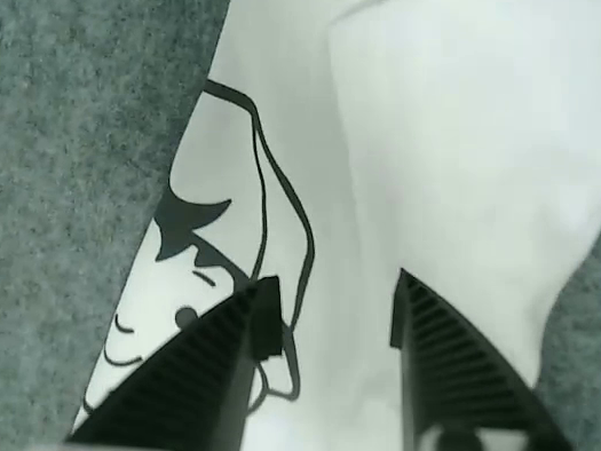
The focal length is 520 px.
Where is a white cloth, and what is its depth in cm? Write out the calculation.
Position in the image: (448, 129)
Opposite edges: (196, 108), (585, 253)
Size in pixels = √((585 − 196)² + (253 − 108)²) = 415 px
True size ≈ 13.3 cm
Distance from the camera = focal length × true size / size in pixels = 520 × 13.3 / 415 = 16.7 cm
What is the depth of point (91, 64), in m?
0.185
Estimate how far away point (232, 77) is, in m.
0.174
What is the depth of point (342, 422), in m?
0.178
